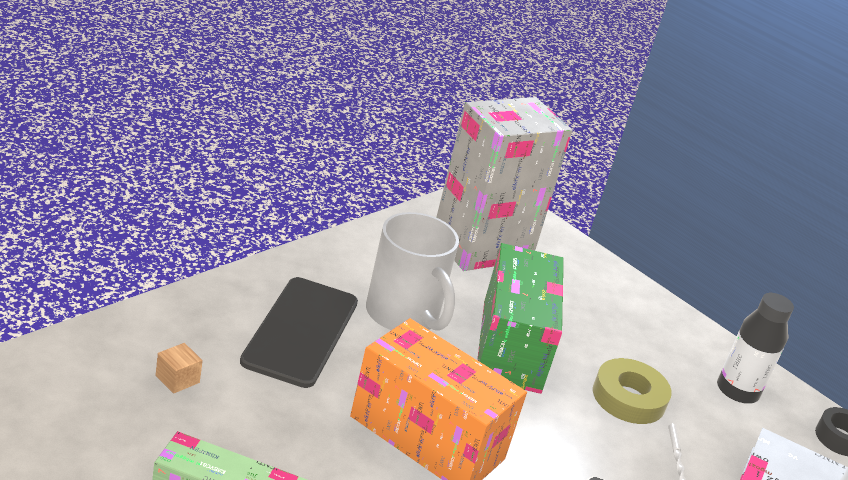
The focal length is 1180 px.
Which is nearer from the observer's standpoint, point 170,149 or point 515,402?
point 515,402

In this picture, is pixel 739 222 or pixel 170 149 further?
pixel 170 149

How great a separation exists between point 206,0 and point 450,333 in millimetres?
2297

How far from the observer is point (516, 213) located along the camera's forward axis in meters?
1.230

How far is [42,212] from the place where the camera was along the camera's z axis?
227.8 cm

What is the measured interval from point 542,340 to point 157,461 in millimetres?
368

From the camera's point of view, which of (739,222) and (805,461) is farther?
(739,222)

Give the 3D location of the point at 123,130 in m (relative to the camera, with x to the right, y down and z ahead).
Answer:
(-0.657, -0.239, 2.587)

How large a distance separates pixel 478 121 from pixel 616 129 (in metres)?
1.964

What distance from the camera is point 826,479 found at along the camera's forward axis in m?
1.044

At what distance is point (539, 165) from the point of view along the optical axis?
1.205 meters

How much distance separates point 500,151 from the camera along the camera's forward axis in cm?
116.6

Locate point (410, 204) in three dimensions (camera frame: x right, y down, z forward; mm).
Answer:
(-15, -40, 1333)

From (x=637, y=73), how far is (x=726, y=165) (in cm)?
192.4

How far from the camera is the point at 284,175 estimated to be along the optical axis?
2568 millimetres

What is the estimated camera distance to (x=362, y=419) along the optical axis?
3.332ft

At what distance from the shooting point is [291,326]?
1097 millimetres
